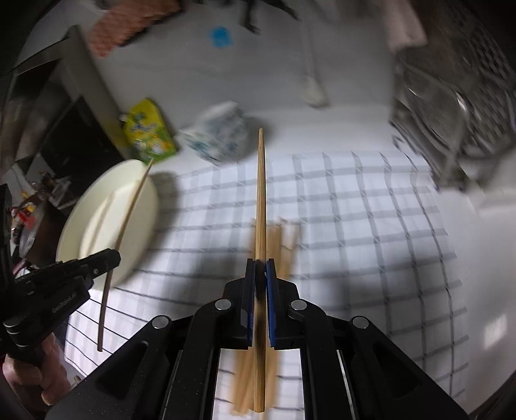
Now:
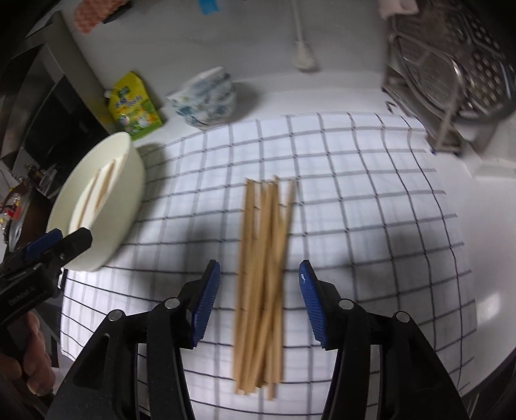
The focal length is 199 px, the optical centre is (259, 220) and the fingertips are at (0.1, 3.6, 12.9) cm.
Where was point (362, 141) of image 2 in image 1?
[366, 182]
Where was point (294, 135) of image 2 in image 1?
[301, 176]
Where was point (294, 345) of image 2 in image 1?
[287, 375]
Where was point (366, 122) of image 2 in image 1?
[371, 162]
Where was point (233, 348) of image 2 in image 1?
[234, 375]
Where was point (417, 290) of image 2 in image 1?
[408, 331]
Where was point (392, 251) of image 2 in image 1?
[387, 292]
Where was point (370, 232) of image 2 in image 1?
[367, 276]
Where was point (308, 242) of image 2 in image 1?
[309, 284]
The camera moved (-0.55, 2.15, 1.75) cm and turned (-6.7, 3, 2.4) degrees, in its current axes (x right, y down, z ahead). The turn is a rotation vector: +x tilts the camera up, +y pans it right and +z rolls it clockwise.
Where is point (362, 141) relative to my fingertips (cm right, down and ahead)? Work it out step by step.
In image 1: (366, 182)
Lens distortion: too large to triangulate
Depth by eye: about 24.6 cm
Right of the camera: about 15.1 cm
Down from the camera: about -11.5 cm
From the fingertips = (right, down, depth) - fingertips = (15.1, -11.5, 24.6) - (0.1, 3.6, 12.9) = (15.0, -15.1, 11.7) cm
If I closed now, would that point be between the fingertips? no
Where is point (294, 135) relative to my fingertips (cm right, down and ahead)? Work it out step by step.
In image 1: (301, 176)
Lens distortion: too large to triangulate
Depth by eye: about 27.1 cm
Right of the camera: about 5.2 cm
Down from the camera: about -12.5 cm
From the fingertips = (right, down, depth) - fingertips = (5.2, -12.5, 27.1) - (0.1, 3.6, 12.9) = (5.1, -16.1, 14.2) cm
If I closed now, would that point be between the fingertips? no
